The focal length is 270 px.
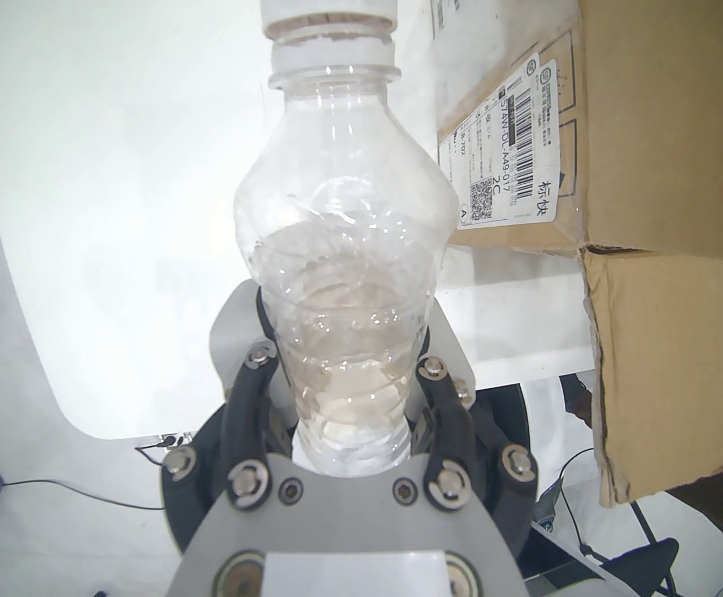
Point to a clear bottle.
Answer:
(344,215)

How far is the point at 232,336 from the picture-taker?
10.1cm

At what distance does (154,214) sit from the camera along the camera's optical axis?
0.245 metres

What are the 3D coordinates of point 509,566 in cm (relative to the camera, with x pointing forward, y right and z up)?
(4.7, 3.0, -5.1)

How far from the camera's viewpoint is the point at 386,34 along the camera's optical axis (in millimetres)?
67

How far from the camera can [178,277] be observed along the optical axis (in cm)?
26.0

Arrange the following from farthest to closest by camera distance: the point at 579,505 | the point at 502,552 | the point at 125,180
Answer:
the point at 579,505 → the point at 125,180 → the point at 502,552

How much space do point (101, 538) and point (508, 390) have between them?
1.717 metres

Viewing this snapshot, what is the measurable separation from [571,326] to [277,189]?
1.212ft

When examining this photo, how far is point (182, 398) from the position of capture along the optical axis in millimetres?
288

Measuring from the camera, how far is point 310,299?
3.23 inches

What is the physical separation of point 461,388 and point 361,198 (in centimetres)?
7.0

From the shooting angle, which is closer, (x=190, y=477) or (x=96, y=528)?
(x=190, y=477)

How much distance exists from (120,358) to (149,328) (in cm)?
4.9

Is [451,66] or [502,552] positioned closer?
[502,552]

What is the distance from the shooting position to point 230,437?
6.9 cm

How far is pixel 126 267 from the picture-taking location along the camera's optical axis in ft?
0.830

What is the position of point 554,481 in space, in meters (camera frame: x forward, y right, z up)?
(0.724, 0.579, -0.516)
